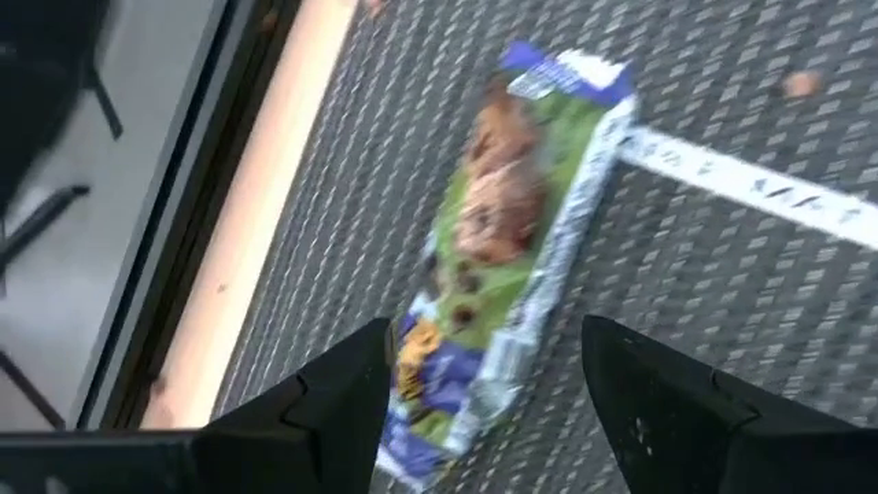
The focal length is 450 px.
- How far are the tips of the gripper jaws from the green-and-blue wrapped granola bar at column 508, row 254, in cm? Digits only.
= 2.2
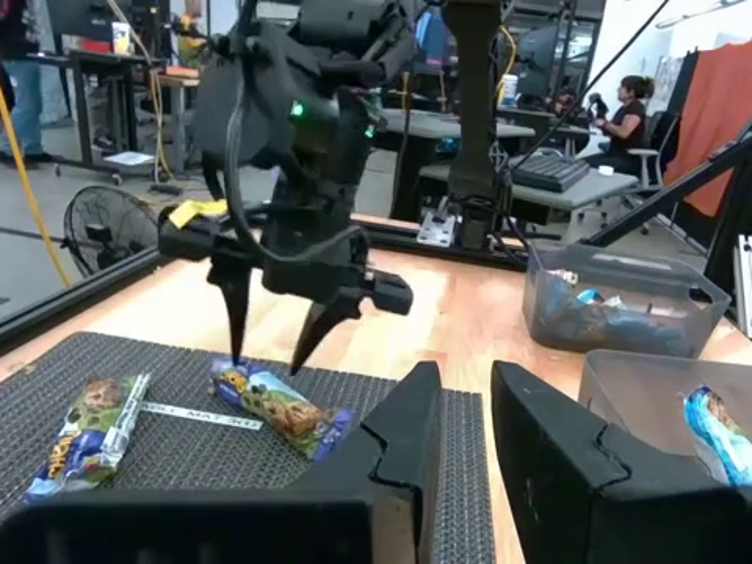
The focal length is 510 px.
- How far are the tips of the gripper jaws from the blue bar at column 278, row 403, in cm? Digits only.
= 27.3
